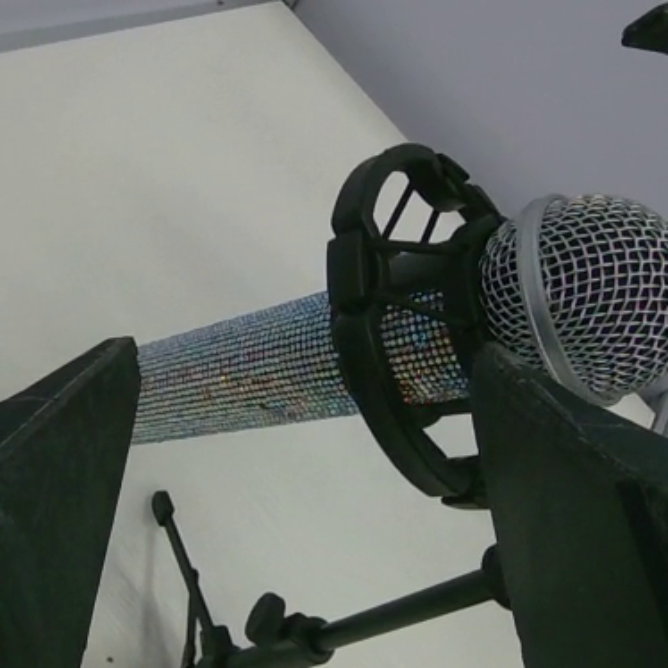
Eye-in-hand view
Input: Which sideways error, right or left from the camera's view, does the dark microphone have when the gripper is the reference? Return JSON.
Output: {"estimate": "right"}
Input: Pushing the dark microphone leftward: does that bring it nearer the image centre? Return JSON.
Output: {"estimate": "yes"}
